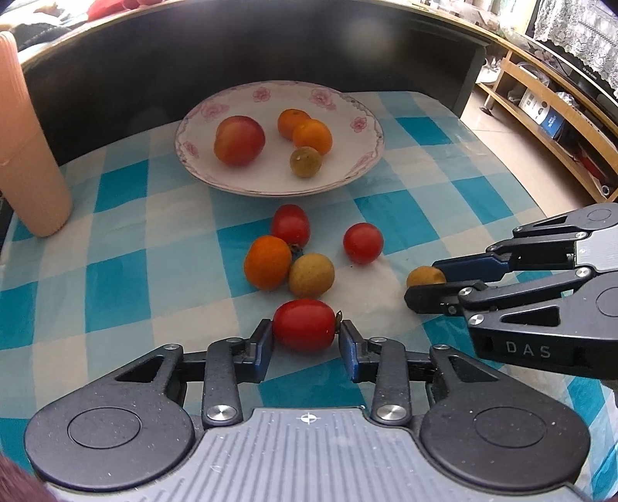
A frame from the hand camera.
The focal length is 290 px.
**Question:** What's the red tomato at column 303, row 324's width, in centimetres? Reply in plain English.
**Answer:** A grasp on the red tomato at column 303, row 324 requires a jaw opening of about 3.2 cm.

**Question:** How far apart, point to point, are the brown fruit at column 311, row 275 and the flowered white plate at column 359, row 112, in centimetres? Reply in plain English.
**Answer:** The straight-line distance between the brown fruit at column 311, row 275 and the flowered white plate at column 359, row 112 is 18.6 cm.

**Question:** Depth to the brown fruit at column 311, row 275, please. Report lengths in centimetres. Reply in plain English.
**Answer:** The depth of the brown fruit at column 311, row 275 is 17.2 cm.

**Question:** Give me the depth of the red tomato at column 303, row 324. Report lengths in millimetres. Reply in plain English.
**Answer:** The camera sees the red tomato at column 303, row 324 at a depth of 140 mm.

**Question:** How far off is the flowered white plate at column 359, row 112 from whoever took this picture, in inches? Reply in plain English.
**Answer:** Looking through the camera, the flowered white plate at column 359, row 112 is about 10.2 in away.

